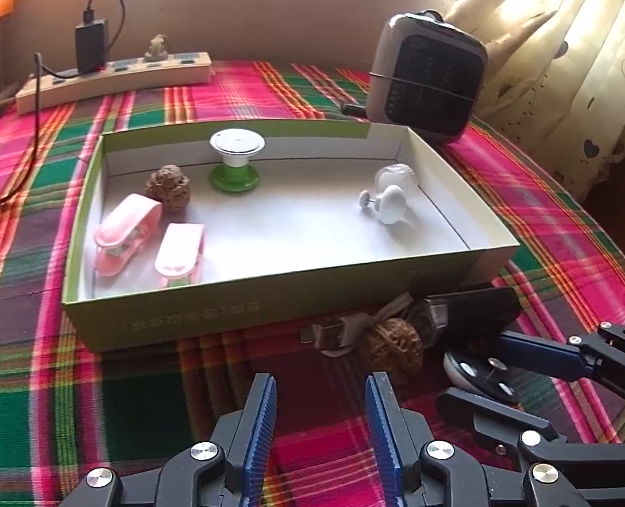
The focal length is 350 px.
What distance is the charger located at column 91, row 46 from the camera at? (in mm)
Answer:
roughly 307mm
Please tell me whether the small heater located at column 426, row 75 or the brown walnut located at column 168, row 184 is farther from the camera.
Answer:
the small heater
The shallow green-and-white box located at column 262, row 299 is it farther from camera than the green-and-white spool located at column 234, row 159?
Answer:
no
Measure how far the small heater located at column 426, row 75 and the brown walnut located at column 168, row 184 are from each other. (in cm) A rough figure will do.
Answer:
roughly 26cm
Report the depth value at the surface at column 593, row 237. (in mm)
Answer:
roughly 323mm
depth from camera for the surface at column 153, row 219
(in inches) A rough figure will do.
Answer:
roughly 7in
